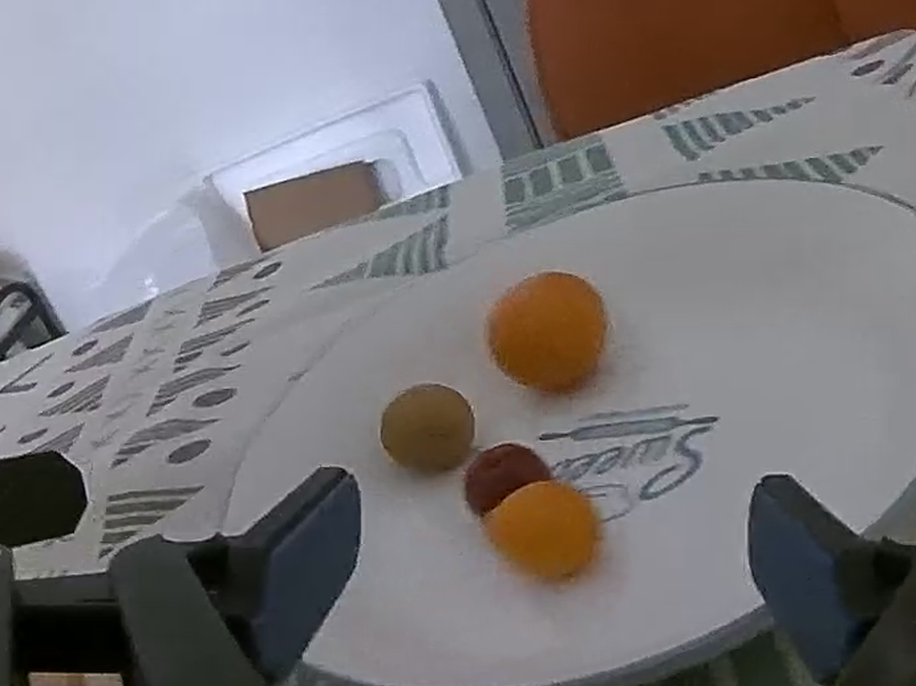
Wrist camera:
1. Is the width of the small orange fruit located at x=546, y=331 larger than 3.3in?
No.
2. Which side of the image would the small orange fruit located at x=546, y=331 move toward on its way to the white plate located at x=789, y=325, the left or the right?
Right.
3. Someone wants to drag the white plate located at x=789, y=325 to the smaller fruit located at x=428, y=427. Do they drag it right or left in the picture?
Left.
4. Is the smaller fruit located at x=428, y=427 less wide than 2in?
Yes.
